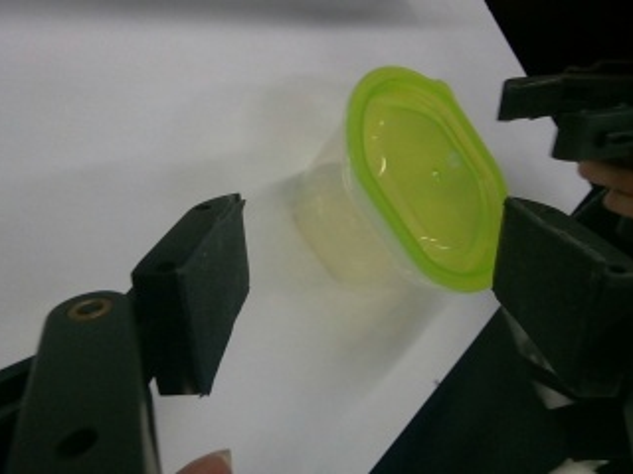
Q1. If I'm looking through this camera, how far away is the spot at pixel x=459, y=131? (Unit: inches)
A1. 8.0

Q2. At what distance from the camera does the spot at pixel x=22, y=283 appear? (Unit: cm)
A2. 13.4

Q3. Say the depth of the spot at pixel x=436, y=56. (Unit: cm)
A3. 37.0

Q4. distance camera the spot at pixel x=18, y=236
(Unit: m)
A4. 0.138

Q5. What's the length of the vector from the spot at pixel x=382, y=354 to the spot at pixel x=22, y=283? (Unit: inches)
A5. 5.9

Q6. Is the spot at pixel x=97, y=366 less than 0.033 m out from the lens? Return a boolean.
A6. false

